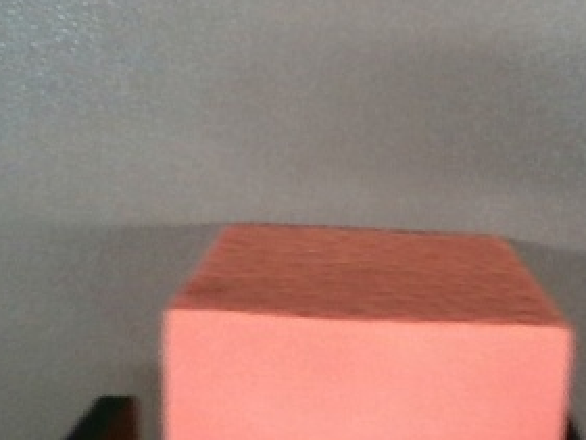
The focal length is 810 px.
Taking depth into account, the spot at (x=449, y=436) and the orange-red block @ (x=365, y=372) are 1.6 centimetres apart.
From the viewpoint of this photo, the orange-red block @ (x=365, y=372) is 12.1 centimetres away.
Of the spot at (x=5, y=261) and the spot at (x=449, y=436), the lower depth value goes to the spot at (x=449, y=436).
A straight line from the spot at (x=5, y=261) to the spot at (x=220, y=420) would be 8.3 centimetres long.
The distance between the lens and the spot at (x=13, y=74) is 17.8 centimetres.
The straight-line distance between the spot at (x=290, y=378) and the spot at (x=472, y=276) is 4.1 centimetres.
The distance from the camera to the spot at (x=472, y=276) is 14.4 centimetres.
